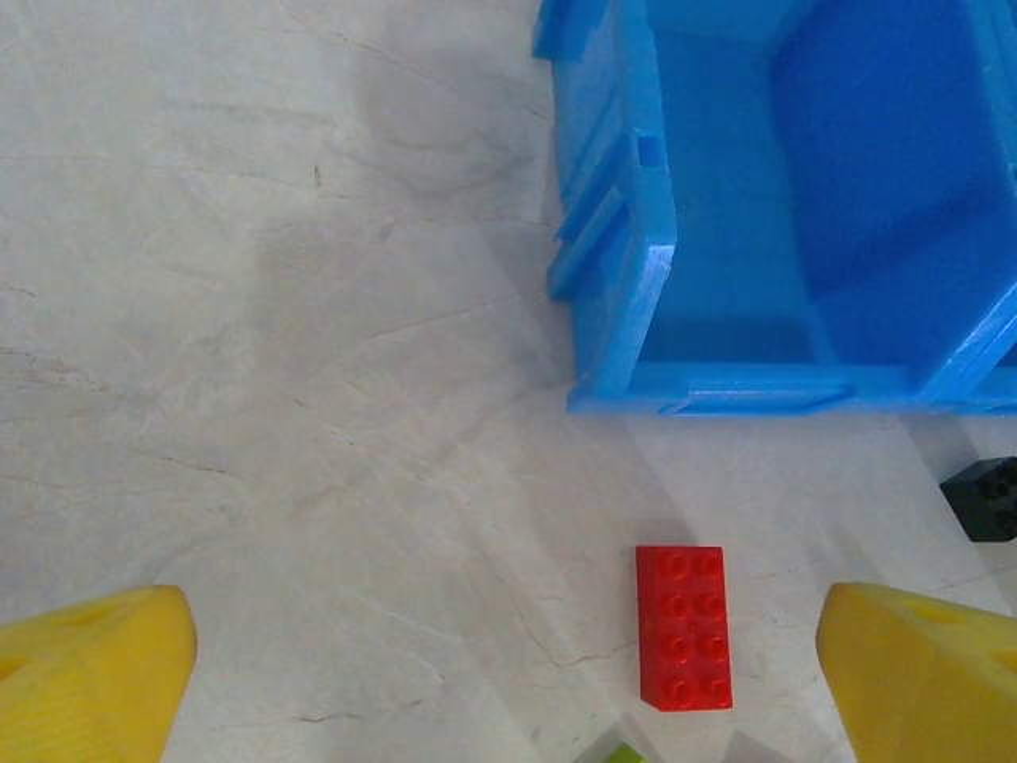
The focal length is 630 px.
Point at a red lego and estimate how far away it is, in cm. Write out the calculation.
Pixel: (679, 579)
Opposite edges: (680, 547), (687, 711)
Span in pixels = √((687 − 680)² + (711 − 547)²) = 164 px
True span ≈ 6.2 cm
Distance from the camera = focal length × true span / span in pixels = 630 × 6.2 / 164 = 23.8 cm
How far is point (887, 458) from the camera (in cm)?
31.1
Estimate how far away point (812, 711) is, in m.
0.272
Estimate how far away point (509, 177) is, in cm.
30.9
